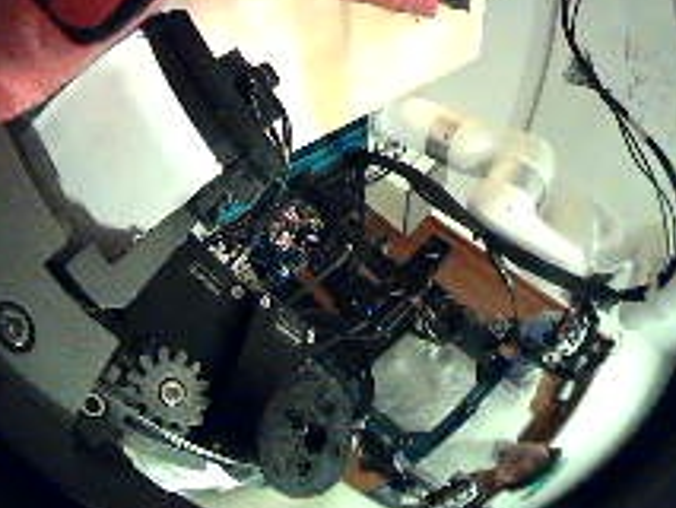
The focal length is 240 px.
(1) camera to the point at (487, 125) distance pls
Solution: 0.311 metres
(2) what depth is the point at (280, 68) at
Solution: 0.196 metres
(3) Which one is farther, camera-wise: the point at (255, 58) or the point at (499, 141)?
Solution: the point at (499, 141)
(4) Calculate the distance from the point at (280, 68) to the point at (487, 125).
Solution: 0.328 metres
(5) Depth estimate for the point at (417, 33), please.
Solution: 0.267 metres
